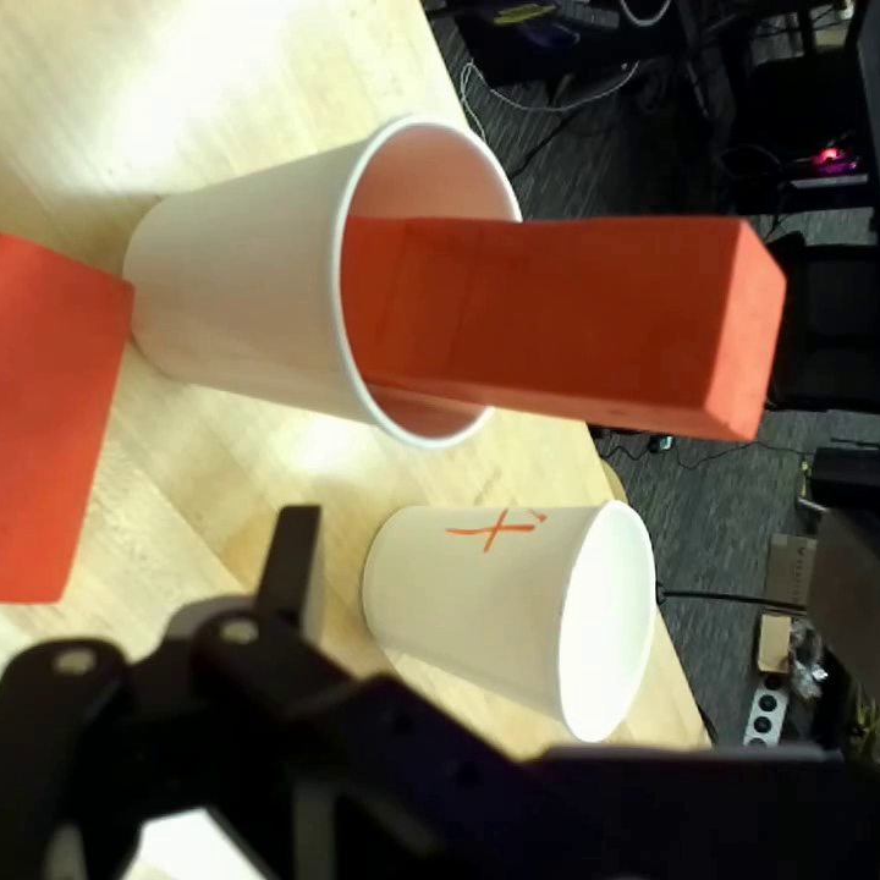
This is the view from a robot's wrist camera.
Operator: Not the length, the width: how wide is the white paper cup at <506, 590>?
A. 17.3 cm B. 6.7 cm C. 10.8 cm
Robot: B
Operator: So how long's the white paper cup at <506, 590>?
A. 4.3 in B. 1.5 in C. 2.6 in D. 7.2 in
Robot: A
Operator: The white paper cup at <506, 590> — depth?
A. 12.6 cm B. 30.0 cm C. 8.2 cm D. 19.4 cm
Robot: B
